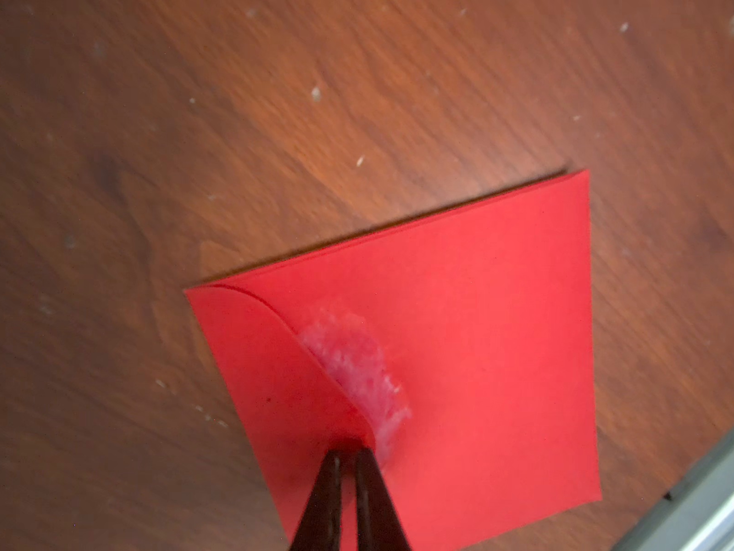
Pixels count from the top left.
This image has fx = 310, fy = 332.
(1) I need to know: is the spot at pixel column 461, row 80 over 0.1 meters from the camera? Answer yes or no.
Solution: No
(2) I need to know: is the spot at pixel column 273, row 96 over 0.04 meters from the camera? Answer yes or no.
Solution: Yes
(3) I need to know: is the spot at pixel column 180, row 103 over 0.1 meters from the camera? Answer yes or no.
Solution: No
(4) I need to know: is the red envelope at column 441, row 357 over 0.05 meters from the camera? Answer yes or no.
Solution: Yes
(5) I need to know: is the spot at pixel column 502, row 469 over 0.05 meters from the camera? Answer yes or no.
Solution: Yes
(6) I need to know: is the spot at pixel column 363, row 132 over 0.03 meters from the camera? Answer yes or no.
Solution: Yes
